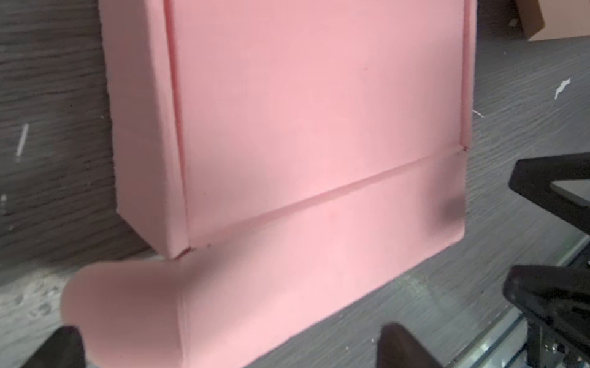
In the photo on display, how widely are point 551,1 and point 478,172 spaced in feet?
0.477

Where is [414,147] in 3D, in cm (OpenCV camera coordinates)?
(4.6, -1.5, 17.3)

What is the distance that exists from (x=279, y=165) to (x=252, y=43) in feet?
0.114

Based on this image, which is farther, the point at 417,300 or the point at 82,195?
the point at 417,300

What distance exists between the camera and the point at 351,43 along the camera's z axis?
5.37 inches

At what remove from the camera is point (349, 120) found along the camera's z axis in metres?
0.143

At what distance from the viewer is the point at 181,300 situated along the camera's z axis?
110mm

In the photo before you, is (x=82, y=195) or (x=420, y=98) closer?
(x=82, y=195)

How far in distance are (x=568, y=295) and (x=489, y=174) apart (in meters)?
0.170

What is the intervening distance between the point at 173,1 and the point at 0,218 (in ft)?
0.257

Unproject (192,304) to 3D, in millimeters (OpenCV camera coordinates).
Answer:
(-28, 29, 113)

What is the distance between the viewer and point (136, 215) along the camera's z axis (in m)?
0.119

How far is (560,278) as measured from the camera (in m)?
0.161

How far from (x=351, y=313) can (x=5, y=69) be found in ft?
0.646

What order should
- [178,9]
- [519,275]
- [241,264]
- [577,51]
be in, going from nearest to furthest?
[178,9] → [241,264] → [519,275] → [577,51]

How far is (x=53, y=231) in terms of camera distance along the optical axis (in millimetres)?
121

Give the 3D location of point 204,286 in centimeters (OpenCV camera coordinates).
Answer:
(-2.5, 2.5, 11.4)

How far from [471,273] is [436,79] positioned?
19.0 cm

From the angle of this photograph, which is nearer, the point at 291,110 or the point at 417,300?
the point at 291,110

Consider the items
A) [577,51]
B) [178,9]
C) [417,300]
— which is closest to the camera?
[178,9]

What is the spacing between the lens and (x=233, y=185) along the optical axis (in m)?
0.114

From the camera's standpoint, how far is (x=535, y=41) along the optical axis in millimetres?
336

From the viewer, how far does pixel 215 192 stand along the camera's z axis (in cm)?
11.1
